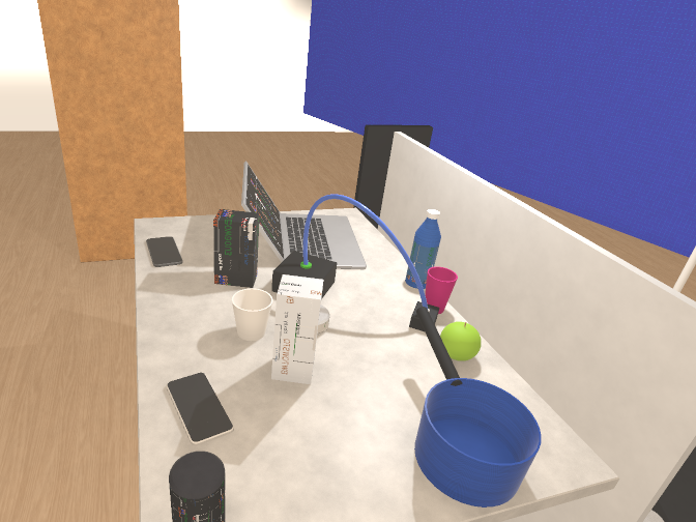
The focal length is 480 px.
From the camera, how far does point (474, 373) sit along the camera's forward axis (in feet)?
3.231

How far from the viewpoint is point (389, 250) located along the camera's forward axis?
4.648ft

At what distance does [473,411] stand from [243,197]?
0.710 metres

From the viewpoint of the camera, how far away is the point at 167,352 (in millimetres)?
909

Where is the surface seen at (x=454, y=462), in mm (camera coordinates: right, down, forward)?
(148, 285, 697)

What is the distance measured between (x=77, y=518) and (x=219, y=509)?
1099 millimetres

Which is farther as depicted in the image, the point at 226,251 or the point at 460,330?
the point at 226,251

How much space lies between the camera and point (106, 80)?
7.089 ft

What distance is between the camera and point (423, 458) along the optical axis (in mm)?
753

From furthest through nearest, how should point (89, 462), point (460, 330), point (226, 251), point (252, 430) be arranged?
point (89, 462) → point (226, 251) → point (460, 330) → point (252, 430)

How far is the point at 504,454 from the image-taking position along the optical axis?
811 millimetres

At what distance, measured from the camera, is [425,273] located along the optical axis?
1.224 m

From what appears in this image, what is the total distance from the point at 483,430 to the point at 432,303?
34.9cm

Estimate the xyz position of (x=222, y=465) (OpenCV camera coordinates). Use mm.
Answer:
(-154, 250, 577)

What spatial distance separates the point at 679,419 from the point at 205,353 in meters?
0.818

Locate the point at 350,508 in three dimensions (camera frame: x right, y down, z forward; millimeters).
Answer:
(3, 351, 687)

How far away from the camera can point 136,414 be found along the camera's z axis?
66.96 inches

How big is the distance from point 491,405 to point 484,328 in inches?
17.45

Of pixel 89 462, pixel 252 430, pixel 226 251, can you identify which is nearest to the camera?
pixel 252 430

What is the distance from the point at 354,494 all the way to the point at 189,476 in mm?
263

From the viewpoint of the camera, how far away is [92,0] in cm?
199.8

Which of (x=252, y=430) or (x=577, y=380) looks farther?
(x=577, y=380)

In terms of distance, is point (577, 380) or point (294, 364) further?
point (577, 380)
